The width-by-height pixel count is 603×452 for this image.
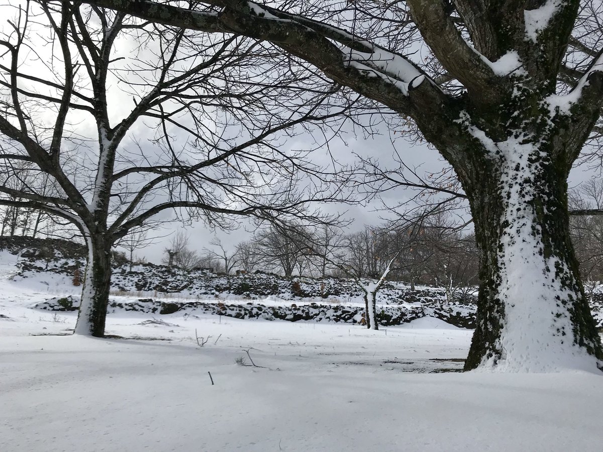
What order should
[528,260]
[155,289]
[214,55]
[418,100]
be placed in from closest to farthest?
[528,260], [418,100], [214,55], [155,289]

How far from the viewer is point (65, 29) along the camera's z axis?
11.8 feet

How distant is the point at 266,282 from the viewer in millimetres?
19906

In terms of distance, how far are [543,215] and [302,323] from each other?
10441 millimetres

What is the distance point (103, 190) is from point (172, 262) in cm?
3147

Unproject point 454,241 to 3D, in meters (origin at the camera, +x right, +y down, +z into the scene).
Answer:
(3.05, 0.32, 6.59)

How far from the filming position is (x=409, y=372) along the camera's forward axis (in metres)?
2.15

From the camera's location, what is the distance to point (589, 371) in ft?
6.37

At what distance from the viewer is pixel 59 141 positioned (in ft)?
13.5

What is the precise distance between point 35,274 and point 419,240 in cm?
1868

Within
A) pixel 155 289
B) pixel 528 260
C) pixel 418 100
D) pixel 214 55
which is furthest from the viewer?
pixel 155 289

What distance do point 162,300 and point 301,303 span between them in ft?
19.9

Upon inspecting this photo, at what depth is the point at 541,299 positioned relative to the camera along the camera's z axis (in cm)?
217

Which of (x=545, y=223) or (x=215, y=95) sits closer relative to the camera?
(x=545, y=223)

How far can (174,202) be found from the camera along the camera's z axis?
532cm

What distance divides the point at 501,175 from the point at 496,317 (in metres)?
1.10

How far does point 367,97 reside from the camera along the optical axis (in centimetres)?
294

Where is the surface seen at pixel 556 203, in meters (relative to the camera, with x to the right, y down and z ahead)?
(1.89, -0.17, 2.45)

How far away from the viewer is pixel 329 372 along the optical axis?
225cm

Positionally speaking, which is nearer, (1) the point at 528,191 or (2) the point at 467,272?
(1) the point at 528,191

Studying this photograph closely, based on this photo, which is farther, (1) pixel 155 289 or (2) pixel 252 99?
(1) pixel 155 289

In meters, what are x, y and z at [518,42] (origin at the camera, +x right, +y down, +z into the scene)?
(1.85, -1.57, 2.81)

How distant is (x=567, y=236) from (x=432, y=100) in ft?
4.81
